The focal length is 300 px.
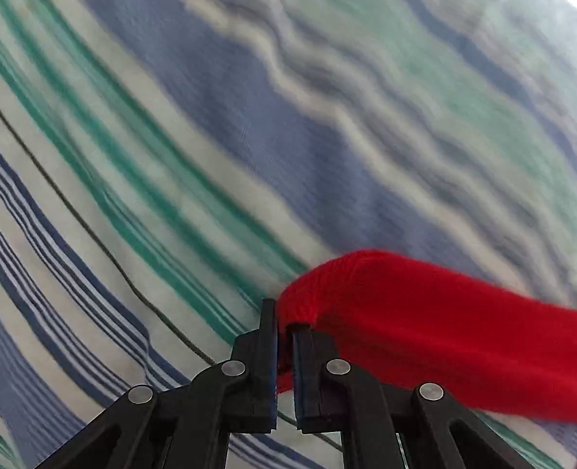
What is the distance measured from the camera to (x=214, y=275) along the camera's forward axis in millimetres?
131

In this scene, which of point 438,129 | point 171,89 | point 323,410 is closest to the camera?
point 323,410

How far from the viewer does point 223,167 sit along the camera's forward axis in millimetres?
139

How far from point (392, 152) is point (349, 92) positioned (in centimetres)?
4.2

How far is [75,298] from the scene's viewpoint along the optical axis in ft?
0.38

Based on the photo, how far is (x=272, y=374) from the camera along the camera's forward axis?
0.248 feet

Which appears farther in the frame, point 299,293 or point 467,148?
point 467,148

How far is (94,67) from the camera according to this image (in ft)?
0.42

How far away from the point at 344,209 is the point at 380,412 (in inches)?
4.02

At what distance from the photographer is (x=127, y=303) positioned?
12.2 cm

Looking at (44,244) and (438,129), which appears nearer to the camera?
(44,244)

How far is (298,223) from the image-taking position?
0.458ft

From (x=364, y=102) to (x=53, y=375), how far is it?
22.6cm

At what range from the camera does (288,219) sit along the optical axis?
0.14 m

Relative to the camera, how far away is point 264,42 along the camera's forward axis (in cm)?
14.9

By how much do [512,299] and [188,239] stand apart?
0.17m

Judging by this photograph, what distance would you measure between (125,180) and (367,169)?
0.402ft

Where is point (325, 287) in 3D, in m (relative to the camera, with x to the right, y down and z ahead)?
(0.015, 0.021, 0.117)

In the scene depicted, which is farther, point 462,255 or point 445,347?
point 462,255

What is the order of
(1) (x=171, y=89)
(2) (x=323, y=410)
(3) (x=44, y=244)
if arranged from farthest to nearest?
(1) (x=171, y=89) > (3) (x=44, y=244) > (2) (x=323, y=410)

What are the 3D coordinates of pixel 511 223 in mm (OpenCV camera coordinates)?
(146, -7, 157)

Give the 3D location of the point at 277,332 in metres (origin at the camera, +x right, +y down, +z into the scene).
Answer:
(-0.004, 0.033, 0.099)

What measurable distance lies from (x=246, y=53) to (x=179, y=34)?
0.04 meters
